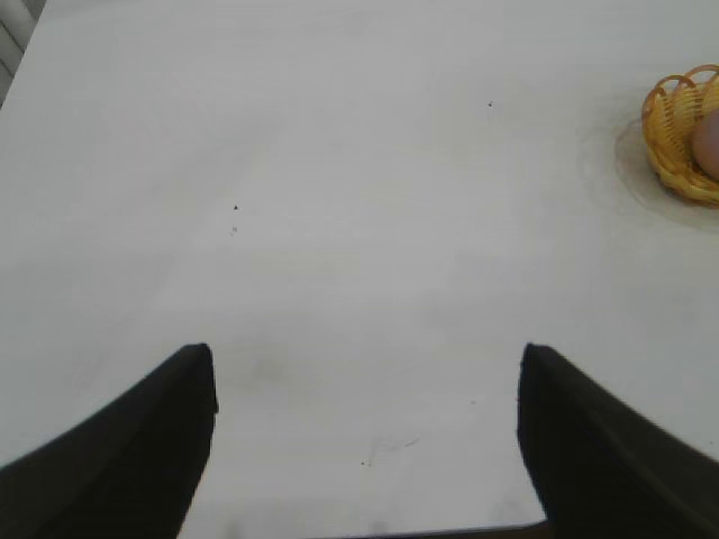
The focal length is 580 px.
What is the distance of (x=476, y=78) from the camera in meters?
0.50

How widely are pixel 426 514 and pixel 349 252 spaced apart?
0.17m

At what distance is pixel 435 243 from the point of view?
406mm

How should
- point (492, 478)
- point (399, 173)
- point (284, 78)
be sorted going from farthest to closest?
point (284, 78)
point (399, 173)
point (492, 478)

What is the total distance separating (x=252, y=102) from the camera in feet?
1.57

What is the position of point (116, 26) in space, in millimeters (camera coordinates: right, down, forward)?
(-227, -207, 530)

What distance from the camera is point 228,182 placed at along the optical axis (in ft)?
1.43

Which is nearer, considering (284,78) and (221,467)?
(221,467)

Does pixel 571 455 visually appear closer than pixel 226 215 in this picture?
Yes

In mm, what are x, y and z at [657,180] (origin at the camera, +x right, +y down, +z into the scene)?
(218, -56, 437)

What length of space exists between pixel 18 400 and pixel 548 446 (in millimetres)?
343

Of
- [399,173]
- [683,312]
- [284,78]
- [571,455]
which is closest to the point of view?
[571,455]

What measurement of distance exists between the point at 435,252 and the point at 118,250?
0.718 ft

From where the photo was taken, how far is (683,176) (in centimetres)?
39.9

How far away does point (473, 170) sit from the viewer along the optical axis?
0.44 metres

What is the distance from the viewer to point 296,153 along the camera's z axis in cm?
45.1

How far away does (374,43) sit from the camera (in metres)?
0.52

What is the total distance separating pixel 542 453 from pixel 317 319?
0.27 meters

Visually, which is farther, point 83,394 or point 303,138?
point 303,138

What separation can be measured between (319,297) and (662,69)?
36.1cm

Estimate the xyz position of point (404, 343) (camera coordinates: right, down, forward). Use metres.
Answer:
(0.024, 0.056, 0.366)

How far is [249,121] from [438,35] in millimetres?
192

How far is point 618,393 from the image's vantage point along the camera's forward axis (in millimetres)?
349
